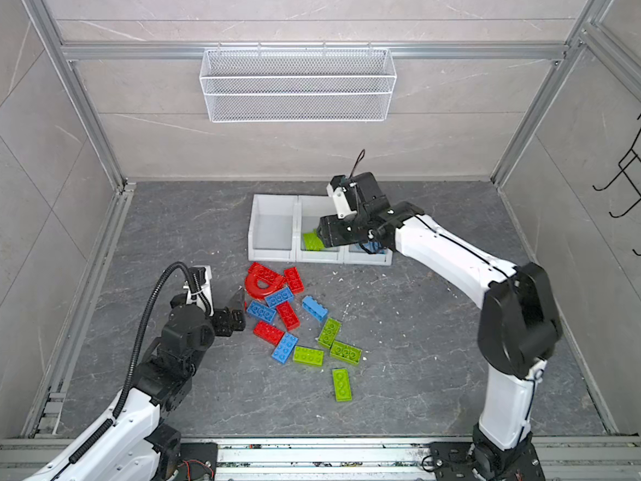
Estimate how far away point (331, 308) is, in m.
0.959
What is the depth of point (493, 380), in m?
0.588
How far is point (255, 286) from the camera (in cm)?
99.1
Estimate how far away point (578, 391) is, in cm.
84.5
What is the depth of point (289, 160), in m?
1.218
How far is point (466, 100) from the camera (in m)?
1.058
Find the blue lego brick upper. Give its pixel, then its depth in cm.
(283, 295), 95.8 cm
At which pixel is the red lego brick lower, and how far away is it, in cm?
(269, 332), 90.1 cm
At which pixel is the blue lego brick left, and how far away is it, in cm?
(261, 312), 93.3 cm
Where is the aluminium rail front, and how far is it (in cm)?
(576, 465), 76.6 cm
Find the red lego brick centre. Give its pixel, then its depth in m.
(284, 309), 0.936 m
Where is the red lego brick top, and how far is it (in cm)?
(292, 275), 99.9 cm
